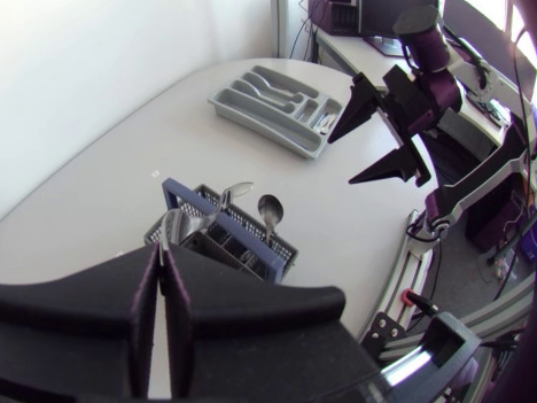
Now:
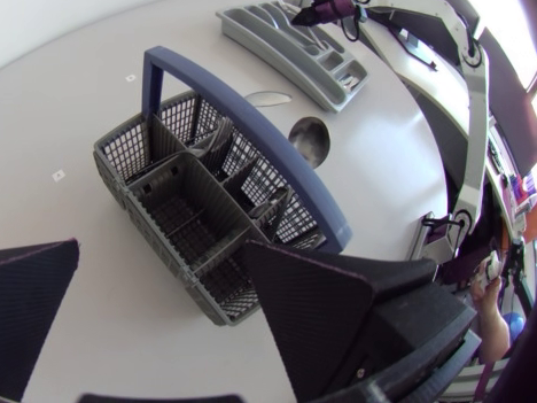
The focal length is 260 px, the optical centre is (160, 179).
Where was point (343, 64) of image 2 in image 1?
[318, 109]
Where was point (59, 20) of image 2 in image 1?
[87, 130]
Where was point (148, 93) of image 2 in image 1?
[169, 203]
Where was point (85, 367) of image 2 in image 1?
[158, 377]
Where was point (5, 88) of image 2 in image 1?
[60, 194]
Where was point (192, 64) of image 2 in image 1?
[188, 191]
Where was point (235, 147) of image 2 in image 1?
[232, 217]
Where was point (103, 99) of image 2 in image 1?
[139, 194]
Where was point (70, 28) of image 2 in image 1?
[97, 134]
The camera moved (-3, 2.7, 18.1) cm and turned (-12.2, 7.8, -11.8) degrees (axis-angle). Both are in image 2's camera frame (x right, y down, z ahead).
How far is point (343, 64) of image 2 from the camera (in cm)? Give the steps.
Same point in image 1: (318, 109)
Lens distortion: too large to triangulate
Depth by eye ≈ 47.8 cm
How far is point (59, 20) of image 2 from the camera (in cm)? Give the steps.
Same point in image 1: (87, 130)
Lens distortion: too large to triangulate
Depth by eye ≈ 52.7 cm
